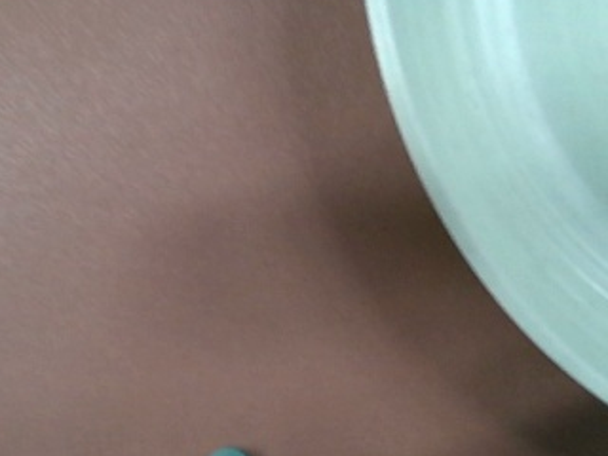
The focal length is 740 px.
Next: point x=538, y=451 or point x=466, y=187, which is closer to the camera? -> point x=466, y=187
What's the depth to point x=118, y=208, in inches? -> 5.8
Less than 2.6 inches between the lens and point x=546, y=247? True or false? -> false
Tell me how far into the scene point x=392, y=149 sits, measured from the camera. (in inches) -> 5.8
